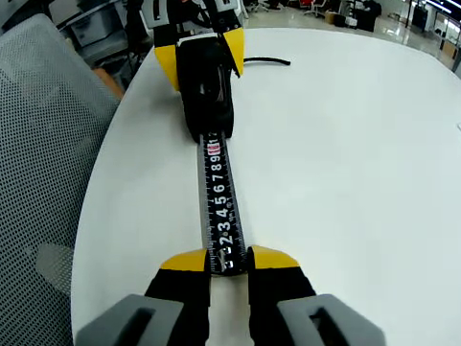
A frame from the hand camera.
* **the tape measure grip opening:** 24 mm.
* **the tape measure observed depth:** 117 mm.
